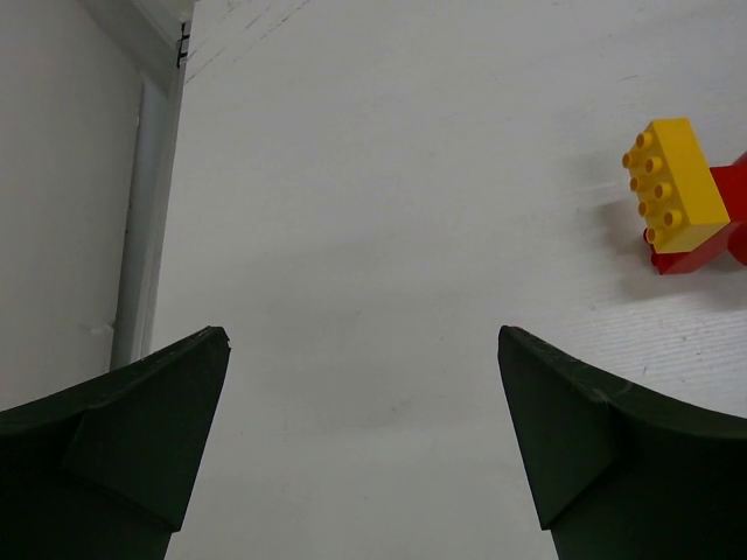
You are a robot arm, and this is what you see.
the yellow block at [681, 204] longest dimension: 6.7 cm
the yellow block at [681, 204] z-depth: 21.8 cm
